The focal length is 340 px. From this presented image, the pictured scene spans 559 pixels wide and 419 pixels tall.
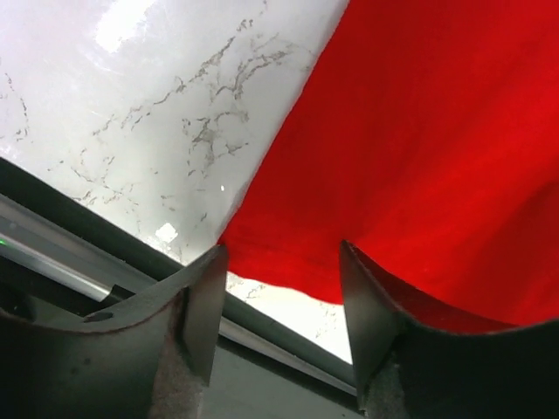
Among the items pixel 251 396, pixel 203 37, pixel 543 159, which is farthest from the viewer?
pixel 251 396

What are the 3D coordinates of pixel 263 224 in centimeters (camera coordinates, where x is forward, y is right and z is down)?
(14.6, -0.9, 0.6)

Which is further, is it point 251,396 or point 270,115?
point 251,396

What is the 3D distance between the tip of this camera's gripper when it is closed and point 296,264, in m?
0.02

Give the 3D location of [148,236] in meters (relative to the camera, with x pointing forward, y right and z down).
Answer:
(0.144, -0.058, 0.011)

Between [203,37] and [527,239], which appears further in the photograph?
[527,239]

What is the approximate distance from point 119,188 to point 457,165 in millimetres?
132

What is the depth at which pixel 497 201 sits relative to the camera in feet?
0.48

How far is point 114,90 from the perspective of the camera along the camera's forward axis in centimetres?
10.9

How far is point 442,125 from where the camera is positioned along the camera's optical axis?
0.409ft

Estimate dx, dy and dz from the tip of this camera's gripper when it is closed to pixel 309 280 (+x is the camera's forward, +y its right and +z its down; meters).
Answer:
(0.019, 0.014, 0.016)

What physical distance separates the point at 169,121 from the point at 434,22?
0.09 metres

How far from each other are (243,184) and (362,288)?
0.198 feet

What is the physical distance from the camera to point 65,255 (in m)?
0.15

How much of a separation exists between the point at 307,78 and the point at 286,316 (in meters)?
0.12

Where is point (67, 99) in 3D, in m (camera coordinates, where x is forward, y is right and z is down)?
(0.109, -0.070, -0.036)

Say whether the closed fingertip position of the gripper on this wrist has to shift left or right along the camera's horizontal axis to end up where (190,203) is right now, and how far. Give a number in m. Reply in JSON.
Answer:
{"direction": "left", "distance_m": 0.036}

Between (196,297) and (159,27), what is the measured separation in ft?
0.26

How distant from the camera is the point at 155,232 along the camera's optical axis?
0.471 feet

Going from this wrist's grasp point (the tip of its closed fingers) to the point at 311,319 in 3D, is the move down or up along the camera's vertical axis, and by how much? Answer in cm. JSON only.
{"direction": "down", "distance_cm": 4.1}

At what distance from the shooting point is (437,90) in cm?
11.7

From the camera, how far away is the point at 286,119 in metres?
0.12

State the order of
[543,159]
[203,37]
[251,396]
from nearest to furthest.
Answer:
1. [203,37]
2. [543,159]
3. [251,396]

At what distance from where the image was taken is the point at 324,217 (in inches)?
5.76

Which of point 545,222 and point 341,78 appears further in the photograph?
point 545,222

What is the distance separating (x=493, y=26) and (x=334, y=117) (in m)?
0.06

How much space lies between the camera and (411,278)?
0.567 feet
